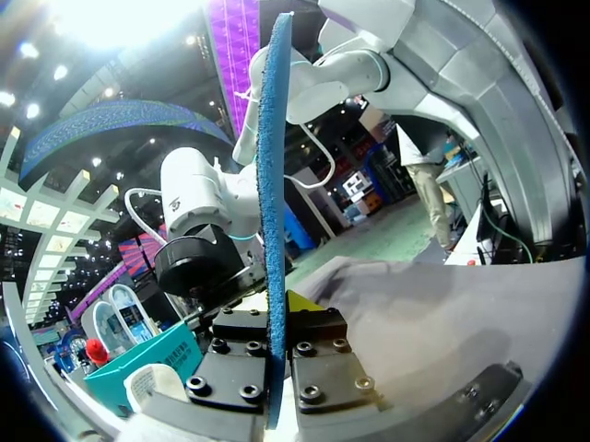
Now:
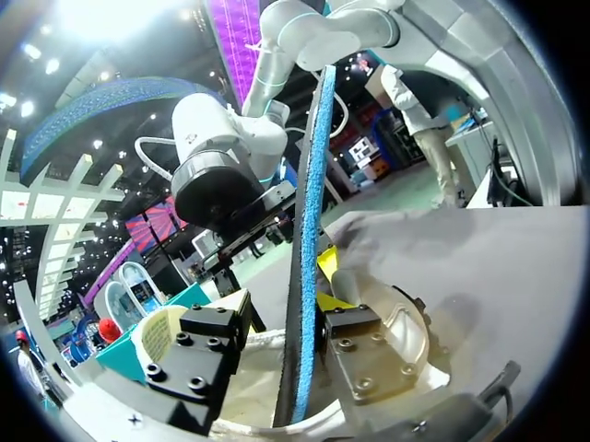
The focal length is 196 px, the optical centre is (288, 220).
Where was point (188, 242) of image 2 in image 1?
hidden
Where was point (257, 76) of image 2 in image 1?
[246, 123]
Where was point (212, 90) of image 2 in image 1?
[210, 120]
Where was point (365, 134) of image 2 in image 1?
[359, 169]
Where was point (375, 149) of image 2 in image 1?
[368, 183]
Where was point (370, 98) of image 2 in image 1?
[364, 132]
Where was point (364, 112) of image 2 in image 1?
[358, 146]
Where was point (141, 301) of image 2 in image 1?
[129, 325]
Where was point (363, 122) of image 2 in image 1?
[357, 156]
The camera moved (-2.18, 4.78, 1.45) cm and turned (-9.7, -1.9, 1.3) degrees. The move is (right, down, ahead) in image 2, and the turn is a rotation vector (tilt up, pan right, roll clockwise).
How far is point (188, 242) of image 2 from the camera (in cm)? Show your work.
In image 1: hidden, so can't triangulate
Depth by eye ≈ 660.7 cm
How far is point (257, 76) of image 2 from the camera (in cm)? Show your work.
In image 1: (246, 123)
Lens distortion: too large to triangulate
Depth by eye ≈ 40.5 cm
